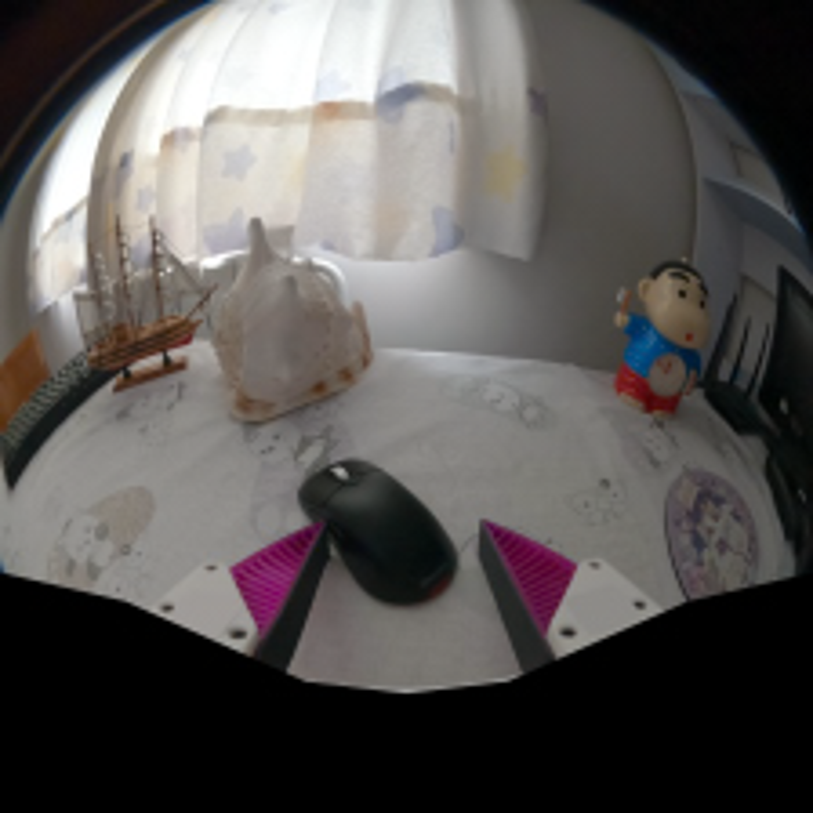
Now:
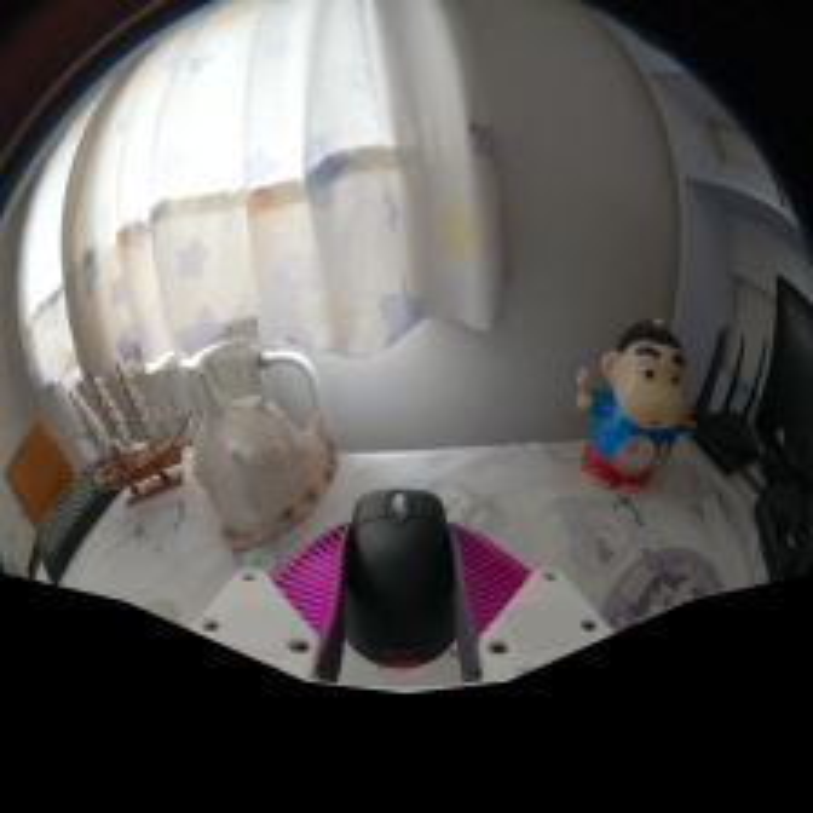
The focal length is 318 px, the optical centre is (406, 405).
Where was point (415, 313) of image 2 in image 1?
[455, 238]
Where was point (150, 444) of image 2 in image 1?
[160, 319]
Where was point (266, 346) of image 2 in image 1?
[297, 253]
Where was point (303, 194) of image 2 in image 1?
[370, 113]
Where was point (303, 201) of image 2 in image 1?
[368, 119]
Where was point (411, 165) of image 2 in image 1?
[469, 113]
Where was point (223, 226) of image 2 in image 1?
[273, 139]
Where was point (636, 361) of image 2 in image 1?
[670, 283]
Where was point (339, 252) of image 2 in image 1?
[402, 159]
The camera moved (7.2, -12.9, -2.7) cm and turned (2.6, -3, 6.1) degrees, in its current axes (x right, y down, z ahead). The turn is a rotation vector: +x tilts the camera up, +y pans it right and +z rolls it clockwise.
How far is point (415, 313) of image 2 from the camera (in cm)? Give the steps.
In image 1: (455, 238)
Lens distortion: too large to triangulate
Estimated depth ≈ 56.4 cm
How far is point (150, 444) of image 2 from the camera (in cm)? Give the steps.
In image 1: (160, 319)
Lens distortion: too large to triangulate
Estimated depth ≈ 36.6 cm
